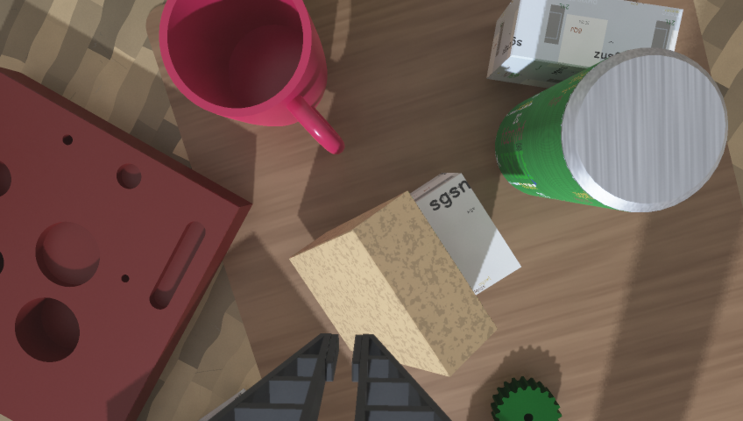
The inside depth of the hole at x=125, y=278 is 7mm.
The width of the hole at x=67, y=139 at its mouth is 7mm.
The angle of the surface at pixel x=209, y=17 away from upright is 2°.
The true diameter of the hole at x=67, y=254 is 43mm.
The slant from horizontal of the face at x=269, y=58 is 0°.
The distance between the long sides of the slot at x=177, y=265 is 13mm.
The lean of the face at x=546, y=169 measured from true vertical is 0°.
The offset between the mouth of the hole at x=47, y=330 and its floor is 23mm.
